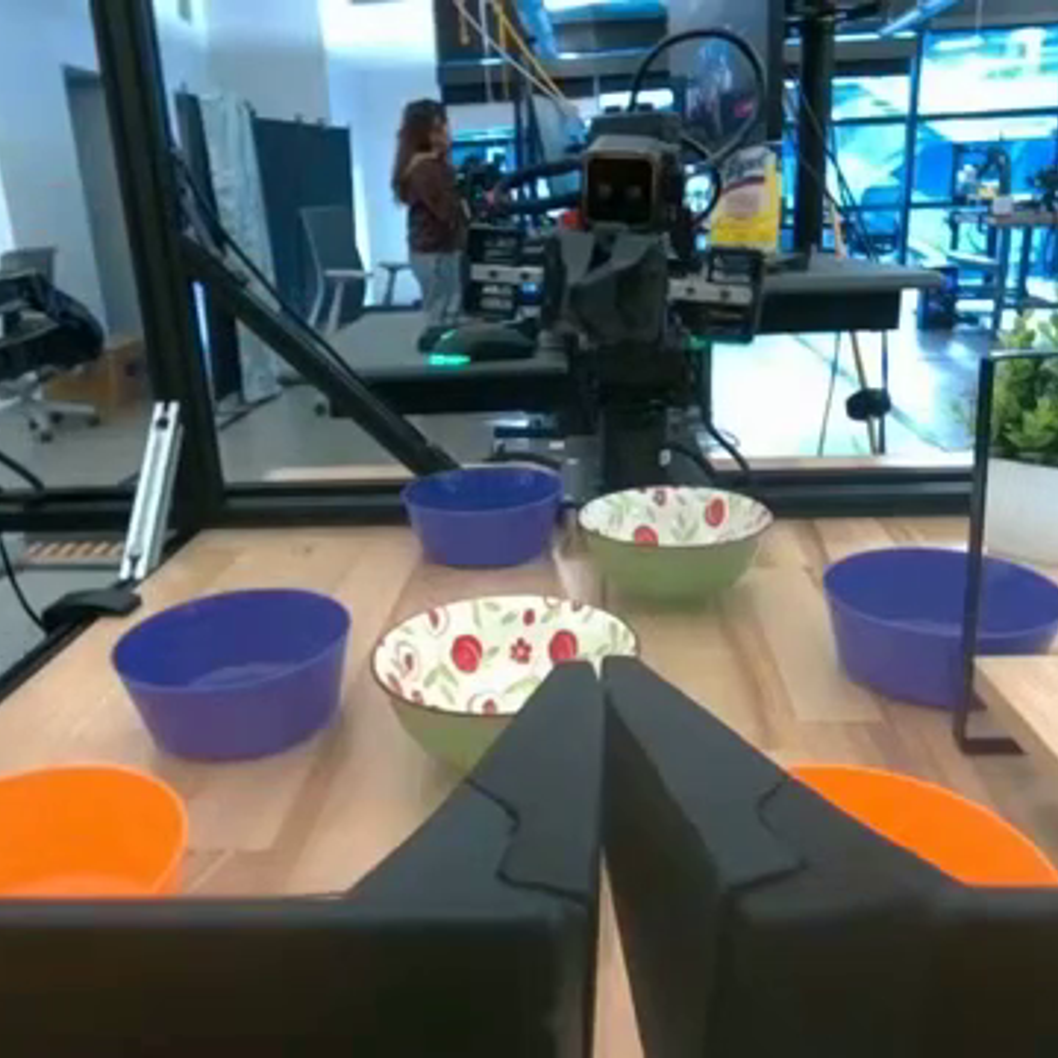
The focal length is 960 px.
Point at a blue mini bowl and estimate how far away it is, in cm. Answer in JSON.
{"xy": [454, 512], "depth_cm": 66.4}
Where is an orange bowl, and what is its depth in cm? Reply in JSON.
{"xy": [57, 833], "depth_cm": 36.1}
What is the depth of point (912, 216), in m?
4.039
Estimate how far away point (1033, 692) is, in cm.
39.5
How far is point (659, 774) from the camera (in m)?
0.077
